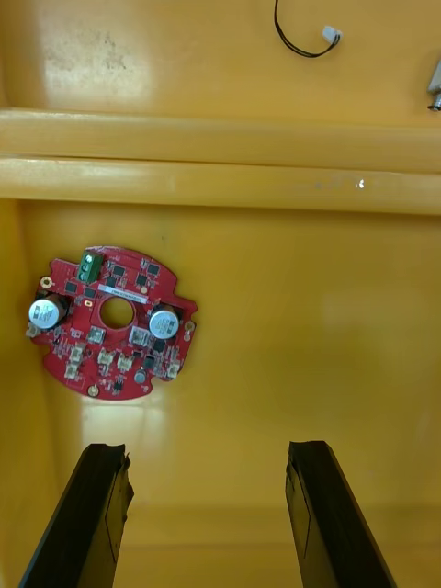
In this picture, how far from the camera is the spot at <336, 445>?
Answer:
Approx. 252 millimeters.
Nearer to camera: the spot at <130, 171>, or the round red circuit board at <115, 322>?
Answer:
The spot at <130, 171>.
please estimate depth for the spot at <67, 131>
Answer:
Approx. 125 millimeters.
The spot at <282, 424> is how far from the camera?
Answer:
Approx. 245 millimeters.
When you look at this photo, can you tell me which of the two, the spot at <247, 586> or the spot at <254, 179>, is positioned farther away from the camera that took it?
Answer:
The spot at <247, 586>.
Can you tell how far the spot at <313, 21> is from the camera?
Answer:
Approx. 170 millimeters.
